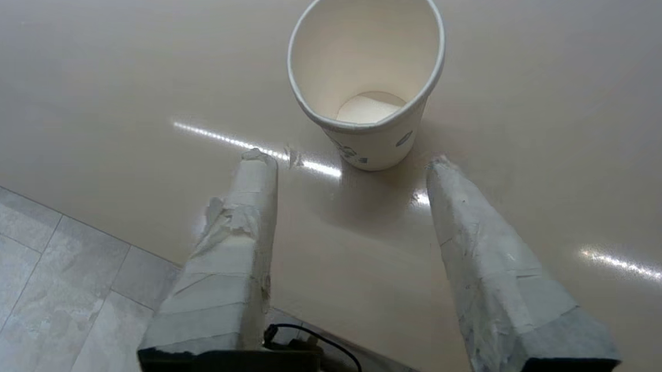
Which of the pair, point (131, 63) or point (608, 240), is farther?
point (131, 63)

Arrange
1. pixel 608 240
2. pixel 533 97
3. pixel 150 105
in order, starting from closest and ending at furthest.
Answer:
1. pixel 608 240
2. pixel 533 97
3. pixel 150 105

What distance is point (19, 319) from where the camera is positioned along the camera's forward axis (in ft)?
4.29

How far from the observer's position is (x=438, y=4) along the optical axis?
277mm

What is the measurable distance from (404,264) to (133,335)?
128.7 cm

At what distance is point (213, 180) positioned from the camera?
0.874 feet

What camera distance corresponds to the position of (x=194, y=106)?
29.0 centimetres

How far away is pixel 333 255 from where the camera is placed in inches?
9.18

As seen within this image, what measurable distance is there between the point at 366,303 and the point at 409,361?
3.9 cm

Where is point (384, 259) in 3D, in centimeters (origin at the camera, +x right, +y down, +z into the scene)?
(3.2, 4.4, 22.7)

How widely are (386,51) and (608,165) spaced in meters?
0.14

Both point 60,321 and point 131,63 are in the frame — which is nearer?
point 131,63

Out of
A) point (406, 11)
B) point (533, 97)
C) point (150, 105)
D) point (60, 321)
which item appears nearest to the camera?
point (406, 11)

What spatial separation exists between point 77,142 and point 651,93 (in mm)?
407

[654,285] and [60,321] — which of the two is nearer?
[654,285]

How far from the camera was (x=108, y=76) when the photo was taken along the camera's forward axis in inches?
12.52

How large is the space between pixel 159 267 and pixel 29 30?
3.385ft

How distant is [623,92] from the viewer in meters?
0.23

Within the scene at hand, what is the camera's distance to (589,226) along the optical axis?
0.691 ft

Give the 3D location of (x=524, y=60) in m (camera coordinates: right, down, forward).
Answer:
(0.127, -0.082, 0.249)

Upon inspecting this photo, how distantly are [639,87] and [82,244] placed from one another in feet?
5.19

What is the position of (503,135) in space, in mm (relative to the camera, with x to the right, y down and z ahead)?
(107, -31, 236)

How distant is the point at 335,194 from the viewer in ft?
0.81
